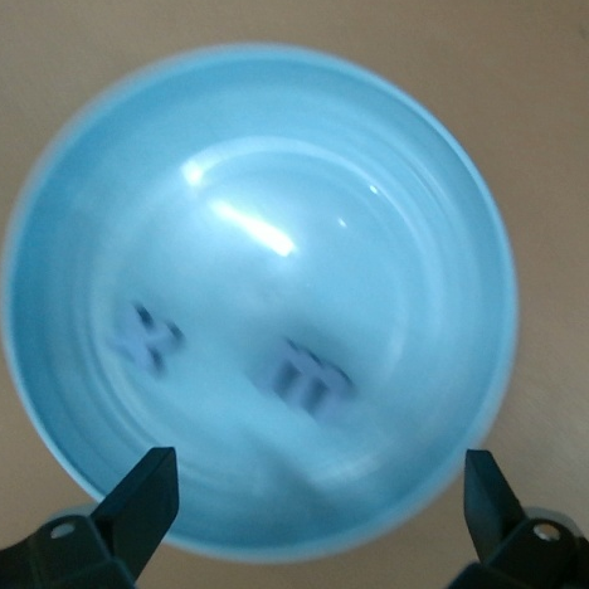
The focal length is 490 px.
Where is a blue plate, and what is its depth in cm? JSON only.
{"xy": [448, 199], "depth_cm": 20.2}
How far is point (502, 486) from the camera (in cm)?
12.5
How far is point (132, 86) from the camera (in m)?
0.19
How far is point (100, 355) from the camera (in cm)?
20.6
